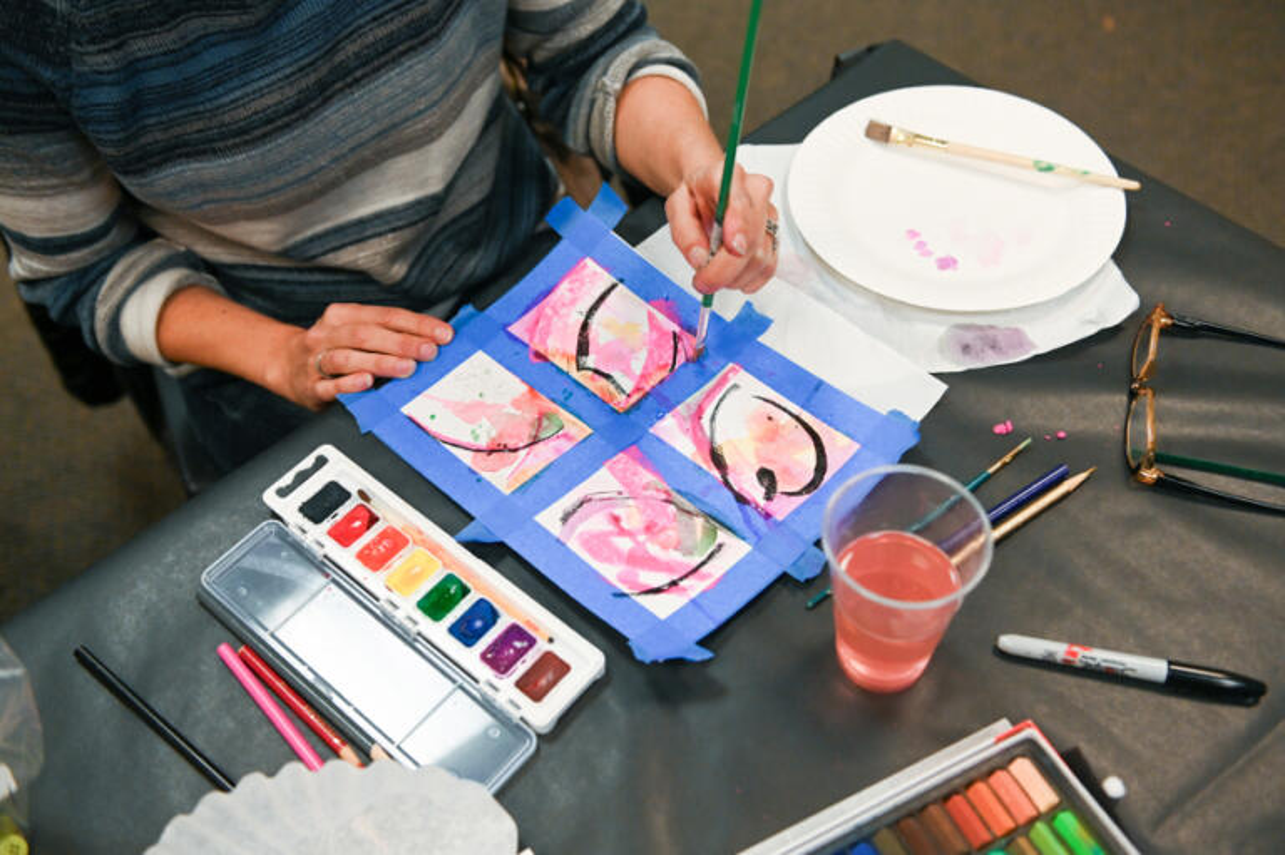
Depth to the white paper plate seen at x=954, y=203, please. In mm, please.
997
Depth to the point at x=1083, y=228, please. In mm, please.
978
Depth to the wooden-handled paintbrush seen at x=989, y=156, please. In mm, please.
1010
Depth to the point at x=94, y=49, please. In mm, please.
897
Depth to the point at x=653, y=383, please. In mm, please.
932
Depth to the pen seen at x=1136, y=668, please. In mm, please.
821
